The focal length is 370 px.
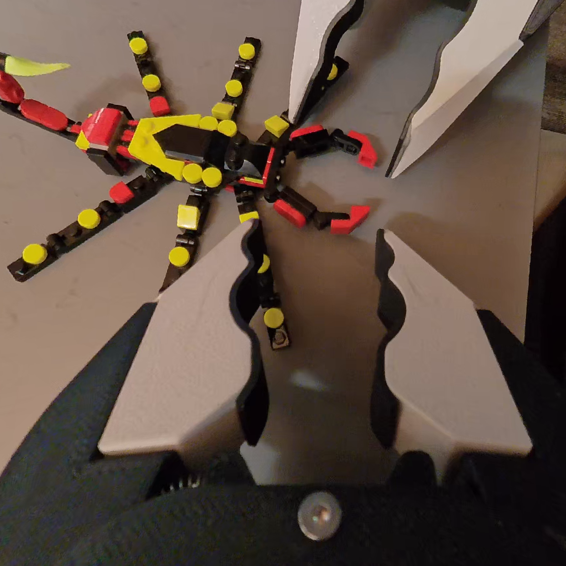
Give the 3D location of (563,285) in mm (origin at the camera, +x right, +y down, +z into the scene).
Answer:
(131, 1, 154)

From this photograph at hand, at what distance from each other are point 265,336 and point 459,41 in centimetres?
13.2

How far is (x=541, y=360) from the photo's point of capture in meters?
0.15

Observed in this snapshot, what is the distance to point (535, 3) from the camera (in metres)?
0.11

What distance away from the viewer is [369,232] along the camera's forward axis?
16.4 cm

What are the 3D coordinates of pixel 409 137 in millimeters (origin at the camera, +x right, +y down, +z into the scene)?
(52, -58, 137)

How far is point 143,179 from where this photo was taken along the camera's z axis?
0.17 meters

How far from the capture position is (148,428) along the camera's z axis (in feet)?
0.23

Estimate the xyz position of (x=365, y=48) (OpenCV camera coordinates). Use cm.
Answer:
(4.7, -13.0, 19.0)

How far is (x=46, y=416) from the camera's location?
75 mm

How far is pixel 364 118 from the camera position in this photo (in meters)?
0.18

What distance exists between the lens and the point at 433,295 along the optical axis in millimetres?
93

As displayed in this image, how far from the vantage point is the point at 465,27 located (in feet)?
0.38
